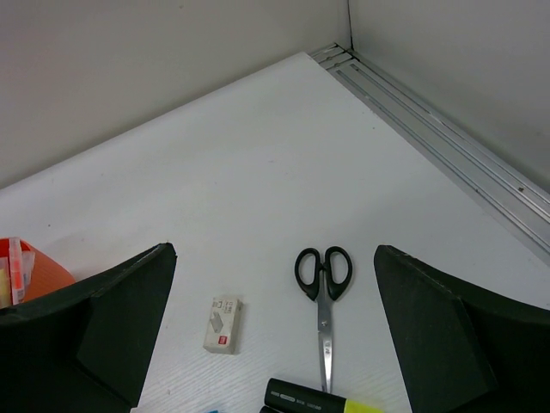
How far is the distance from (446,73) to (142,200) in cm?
50.0

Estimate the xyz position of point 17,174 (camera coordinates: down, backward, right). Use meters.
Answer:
(-0.057, -0.618, -0.470)

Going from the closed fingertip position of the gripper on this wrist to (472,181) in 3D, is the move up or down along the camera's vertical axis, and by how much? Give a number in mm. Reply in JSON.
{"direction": "up", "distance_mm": 50}

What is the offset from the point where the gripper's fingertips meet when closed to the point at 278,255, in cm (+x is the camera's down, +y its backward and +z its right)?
(4.0, -26.2, 0.7)

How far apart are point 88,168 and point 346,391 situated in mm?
546

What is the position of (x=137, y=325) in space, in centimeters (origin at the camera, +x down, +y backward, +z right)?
(4.0, -11.2, -4.5)

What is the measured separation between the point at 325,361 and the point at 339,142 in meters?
0.304

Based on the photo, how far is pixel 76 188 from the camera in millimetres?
572

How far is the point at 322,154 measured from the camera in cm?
49.4

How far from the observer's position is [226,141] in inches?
22.01

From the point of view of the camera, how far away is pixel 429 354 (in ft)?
0.315

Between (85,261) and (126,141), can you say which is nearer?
(85,261)

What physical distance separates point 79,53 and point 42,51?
0.049 metres

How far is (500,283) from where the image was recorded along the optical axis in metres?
0.335

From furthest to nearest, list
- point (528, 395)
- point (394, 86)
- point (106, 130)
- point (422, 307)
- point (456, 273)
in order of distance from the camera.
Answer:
1. point (106, 130)
2. point (394, 86)
3. point (456, 273)
4. point (422, 307)
5. point (528, 395)

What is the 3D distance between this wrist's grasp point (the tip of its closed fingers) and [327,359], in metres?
0.226

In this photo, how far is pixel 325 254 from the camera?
0.397 meters

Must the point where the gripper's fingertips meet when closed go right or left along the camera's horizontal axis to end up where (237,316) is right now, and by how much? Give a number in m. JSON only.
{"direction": "left", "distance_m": 0.037}

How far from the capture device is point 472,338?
0.247 feet

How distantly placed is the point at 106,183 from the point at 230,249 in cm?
27.4

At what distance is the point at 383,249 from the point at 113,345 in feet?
0.336

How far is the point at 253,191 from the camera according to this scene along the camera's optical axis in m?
0.481

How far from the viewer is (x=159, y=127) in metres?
0.624

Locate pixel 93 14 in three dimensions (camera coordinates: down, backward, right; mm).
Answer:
(-282, -495, -265)

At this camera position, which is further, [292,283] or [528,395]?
[292,283]

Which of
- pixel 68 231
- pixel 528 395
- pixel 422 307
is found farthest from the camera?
pixel 68 231

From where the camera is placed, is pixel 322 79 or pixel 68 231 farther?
pixel 322 79
